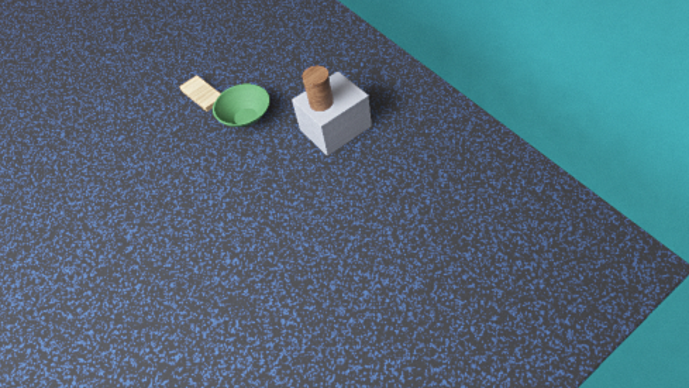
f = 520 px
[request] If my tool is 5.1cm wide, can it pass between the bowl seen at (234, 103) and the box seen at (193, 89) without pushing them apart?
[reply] nope
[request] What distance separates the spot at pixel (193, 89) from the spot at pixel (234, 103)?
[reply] approximately 8.9cm
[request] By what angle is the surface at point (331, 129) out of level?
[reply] approximately 89°
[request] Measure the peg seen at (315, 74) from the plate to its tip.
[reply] approximately 5.6cm
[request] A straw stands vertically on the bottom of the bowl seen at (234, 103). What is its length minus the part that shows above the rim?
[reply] approximately 3.0cm
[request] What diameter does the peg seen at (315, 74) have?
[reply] approximately 3.7cm
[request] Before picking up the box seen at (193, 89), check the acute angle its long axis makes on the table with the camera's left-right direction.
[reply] approximately 45°
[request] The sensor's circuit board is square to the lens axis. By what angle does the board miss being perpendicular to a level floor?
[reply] approximately 55°
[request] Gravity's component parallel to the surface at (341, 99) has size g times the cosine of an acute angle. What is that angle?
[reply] approximately 89°
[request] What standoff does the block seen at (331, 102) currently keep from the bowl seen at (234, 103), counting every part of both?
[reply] approximately 5.2cm
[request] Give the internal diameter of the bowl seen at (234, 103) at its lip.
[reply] approximately 8.6cm
